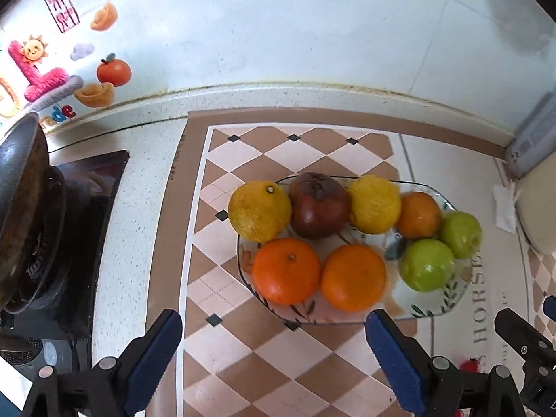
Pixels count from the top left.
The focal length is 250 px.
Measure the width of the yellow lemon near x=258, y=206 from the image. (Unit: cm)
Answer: roughly 5 cm
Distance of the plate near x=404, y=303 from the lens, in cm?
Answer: About 23 cm from the camera.
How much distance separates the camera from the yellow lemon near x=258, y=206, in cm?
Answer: The yellow lemon near x=258, y=206 sits about 20 cm away.
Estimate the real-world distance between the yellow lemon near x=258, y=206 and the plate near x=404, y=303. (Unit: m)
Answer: Roughly 0.18 m in a straight line.
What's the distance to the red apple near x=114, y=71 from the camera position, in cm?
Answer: Looks like 25 cm.
